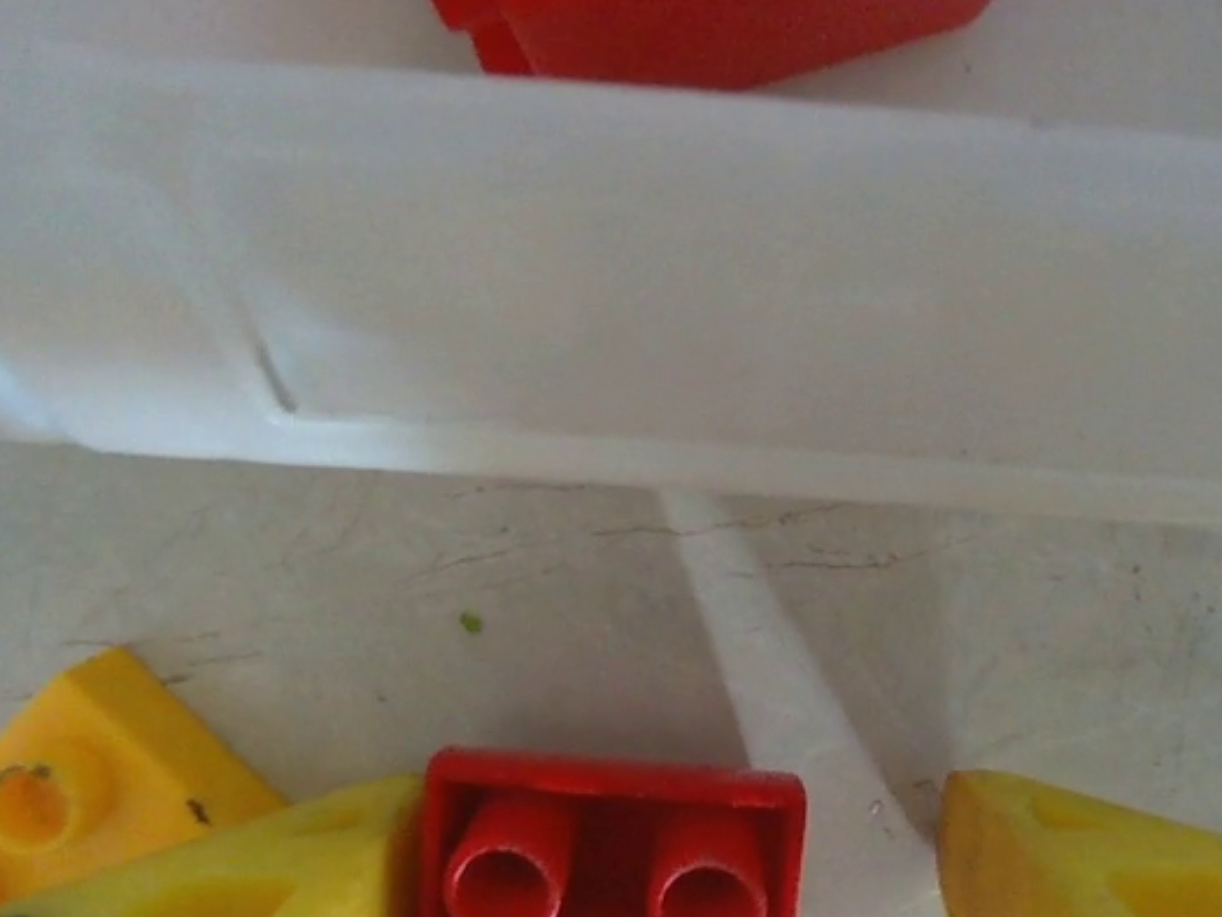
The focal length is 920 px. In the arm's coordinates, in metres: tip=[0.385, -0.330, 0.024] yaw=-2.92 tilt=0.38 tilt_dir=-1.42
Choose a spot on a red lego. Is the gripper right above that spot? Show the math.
Red lego: pixel (608, 880)
Spot straight below the gripper: (695, 821)
Gap right in the image: about -0.008 m
Gap up in the image: about 0.001 m
Image right, in the arm's axes = (cos(yaw), sin(yaw)) = (cos(-2.92), sin(-2.92)) = (-0.976, -0.220)
Image up, in the arm's axes = (-sin(yaw), cos(yaw)) = (0.220, -0.976)
Move = gap right * image right + gap up * image up = -0.008 * (-0.976, -0.220) + 0.001 * (0.220, -0.976) = (0.008, 0.001) m
Goal = tip + move = (0.385, -0.330) + (0.008, 0.001) = (0.393, -0.329) m
Distance to move = sqrt(0.008^2 + 0.001^2) = 0.008 m
Lined up (within 0.02 m)? 0.008 < 0.02, so yes
